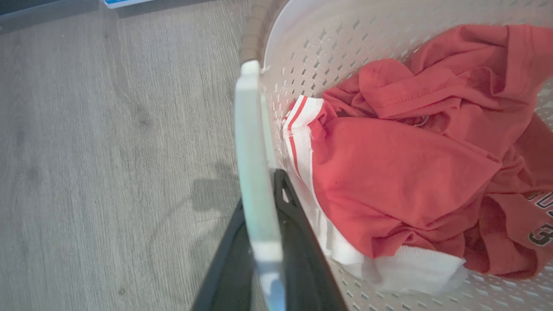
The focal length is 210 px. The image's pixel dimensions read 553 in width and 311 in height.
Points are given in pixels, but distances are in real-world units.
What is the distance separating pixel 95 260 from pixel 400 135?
0.43 meters

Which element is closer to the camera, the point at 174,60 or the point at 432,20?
the point at 432,20

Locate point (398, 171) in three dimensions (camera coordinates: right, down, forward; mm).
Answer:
(96, 18, 164)

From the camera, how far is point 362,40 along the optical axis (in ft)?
0.51

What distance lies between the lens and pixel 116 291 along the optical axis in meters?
0.30

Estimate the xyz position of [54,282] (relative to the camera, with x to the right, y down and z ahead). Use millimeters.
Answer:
(-335, 202, 297)

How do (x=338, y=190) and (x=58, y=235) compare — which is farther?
(x=58, y=235)

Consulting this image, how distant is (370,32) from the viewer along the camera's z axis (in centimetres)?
15.1

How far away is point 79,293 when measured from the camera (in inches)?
11.67

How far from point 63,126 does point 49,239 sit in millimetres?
174

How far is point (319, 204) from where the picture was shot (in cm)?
16.4

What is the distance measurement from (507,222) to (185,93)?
1.297 feet

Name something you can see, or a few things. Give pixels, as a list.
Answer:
- blue label (123, 2)

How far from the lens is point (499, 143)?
0.542ft

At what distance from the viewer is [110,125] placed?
0.32m

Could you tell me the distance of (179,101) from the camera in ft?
1.07

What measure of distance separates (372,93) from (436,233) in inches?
4.93

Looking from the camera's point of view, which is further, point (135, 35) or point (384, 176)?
point (135, 35)
